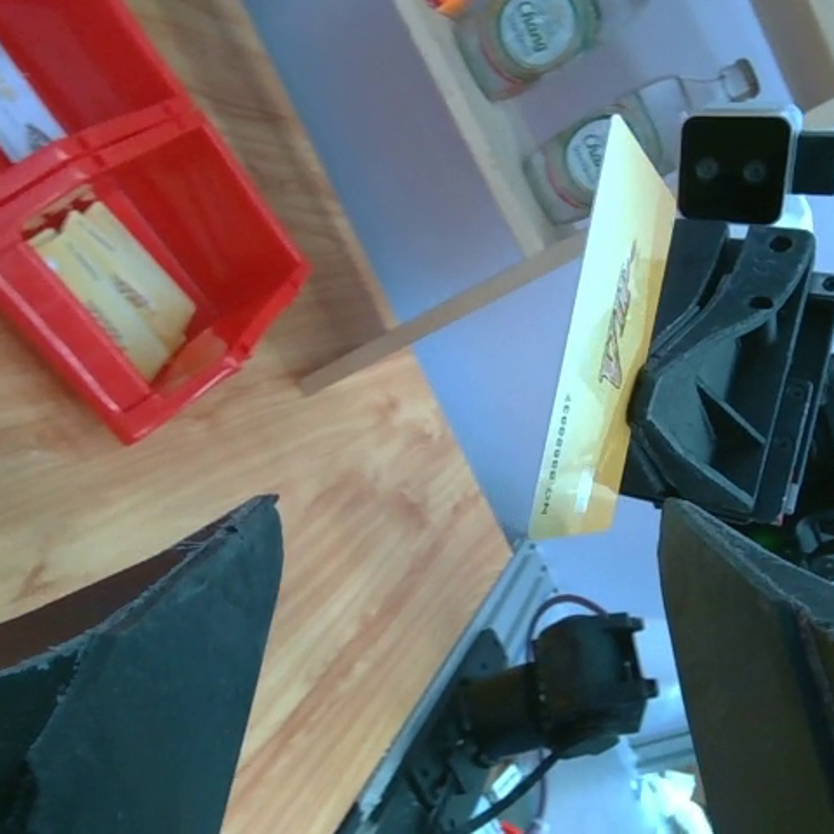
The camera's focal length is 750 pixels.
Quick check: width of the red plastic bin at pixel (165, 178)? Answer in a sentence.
I'd estimate 12.0 centimetres.

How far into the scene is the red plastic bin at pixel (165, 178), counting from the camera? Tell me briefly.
47.2 centimetres, roughly.

